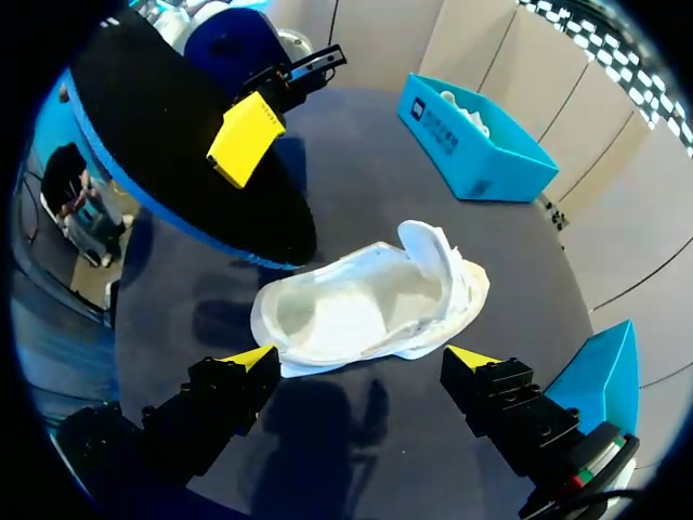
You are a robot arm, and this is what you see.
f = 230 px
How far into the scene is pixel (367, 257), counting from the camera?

The estimated depth of pixel (367, 257) from the camera is 19.4 centimeters.

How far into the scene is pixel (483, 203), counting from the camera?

The estimated depth of pixel (483, 203) from the camera is 43.1 centimeters.

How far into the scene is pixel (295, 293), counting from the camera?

The estimated depth of pixel (295, 293) from the camera is 19.3 centimeters.

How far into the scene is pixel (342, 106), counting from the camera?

The estimated depth of pixel (342, 106) from the camera is 52.9 centimeters.

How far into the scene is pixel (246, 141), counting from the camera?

The estimated depth of pixel (246, 141) from the camera is 7.3 centimeters.

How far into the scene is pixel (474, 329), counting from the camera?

The estimated depth of pixel (474, 329) from the camera is 29.5 centimeters.

